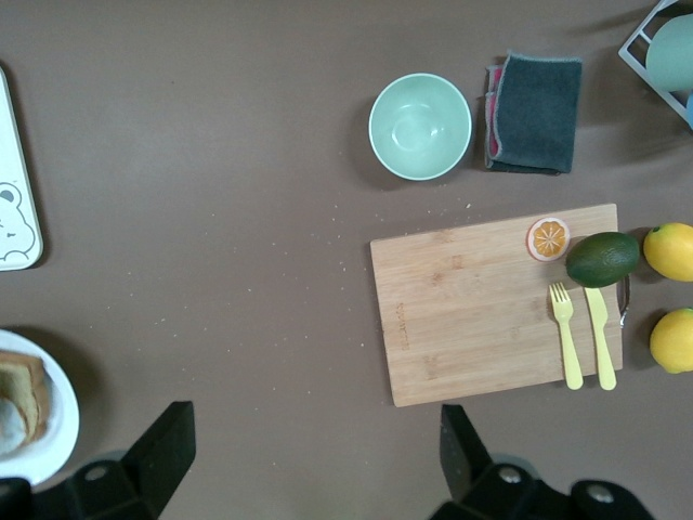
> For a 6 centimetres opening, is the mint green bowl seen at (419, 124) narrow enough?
No
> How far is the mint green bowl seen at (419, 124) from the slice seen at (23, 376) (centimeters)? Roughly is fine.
60 centimetres
